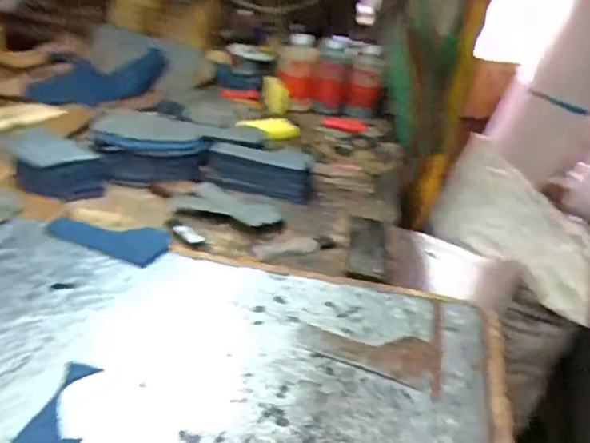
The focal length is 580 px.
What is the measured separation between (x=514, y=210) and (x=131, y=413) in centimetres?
103.6

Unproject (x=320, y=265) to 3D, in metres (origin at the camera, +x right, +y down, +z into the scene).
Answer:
(0.032, 0.055, 0.729)

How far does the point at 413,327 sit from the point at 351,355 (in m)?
0.083

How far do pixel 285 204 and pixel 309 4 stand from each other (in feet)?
2.936

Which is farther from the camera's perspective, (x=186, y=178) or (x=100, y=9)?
(x=100, y=9)

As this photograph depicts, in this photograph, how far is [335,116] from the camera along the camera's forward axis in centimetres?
122.2

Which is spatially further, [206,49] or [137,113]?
[206,49]

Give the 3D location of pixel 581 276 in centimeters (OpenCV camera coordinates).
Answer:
(58.1, 11.1, 116.8)

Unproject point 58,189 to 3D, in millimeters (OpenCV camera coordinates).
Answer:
(-336, -46, 819)

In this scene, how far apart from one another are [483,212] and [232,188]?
649 millimetres

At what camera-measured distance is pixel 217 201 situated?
0.800 metres

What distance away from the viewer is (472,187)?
1341 mm

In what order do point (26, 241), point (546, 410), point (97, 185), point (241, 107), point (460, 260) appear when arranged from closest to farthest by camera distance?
point (26, 241)
point (97, 185)
point (460, 260)
point (241, 107)
point (546, 410)

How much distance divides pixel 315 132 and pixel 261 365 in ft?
2.316

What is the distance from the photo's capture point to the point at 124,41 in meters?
1.240

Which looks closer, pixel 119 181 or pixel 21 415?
pixel 21 415

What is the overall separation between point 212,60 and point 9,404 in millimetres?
1007

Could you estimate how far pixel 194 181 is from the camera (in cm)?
84.7

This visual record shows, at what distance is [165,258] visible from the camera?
26.61 inches

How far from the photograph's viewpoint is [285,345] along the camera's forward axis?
570 millimetres

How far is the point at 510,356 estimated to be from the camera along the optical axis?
1320 millimetres

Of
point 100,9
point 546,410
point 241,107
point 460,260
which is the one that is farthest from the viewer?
point 546,410

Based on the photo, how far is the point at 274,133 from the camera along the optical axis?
112.6cm
